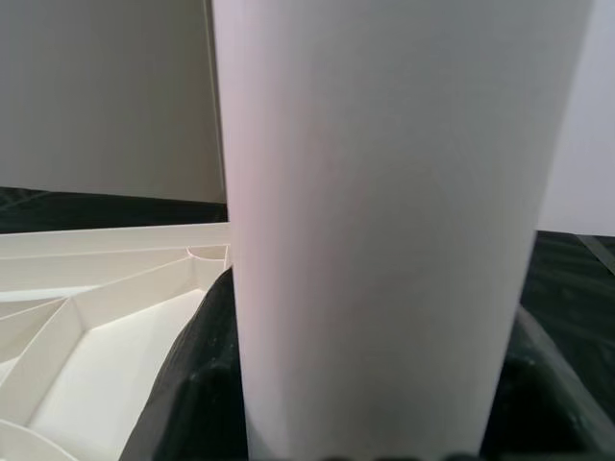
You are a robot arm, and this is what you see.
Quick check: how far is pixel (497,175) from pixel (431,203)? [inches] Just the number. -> 0.4
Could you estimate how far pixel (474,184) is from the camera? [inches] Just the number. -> 2.0
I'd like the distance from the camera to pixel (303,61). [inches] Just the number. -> 1.8
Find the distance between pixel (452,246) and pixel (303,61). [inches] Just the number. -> 1.3
